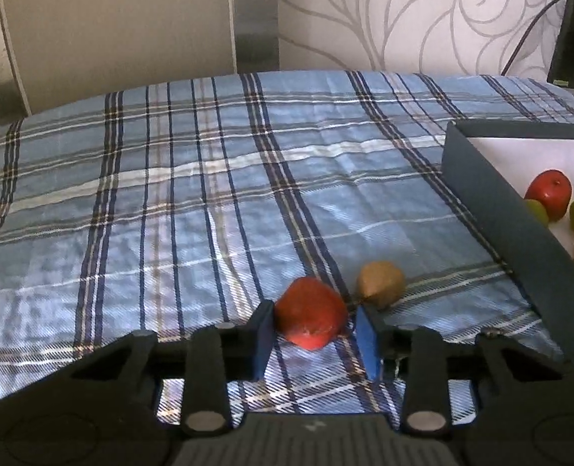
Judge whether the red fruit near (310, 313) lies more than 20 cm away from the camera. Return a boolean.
false
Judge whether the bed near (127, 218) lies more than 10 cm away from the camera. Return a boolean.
true
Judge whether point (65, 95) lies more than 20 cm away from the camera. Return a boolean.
true
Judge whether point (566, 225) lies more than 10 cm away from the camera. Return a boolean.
true
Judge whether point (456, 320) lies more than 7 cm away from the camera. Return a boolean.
true
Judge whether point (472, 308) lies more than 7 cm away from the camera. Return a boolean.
true
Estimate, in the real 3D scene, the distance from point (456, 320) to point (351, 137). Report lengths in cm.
18.0
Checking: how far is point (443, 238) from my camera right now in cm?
20.8
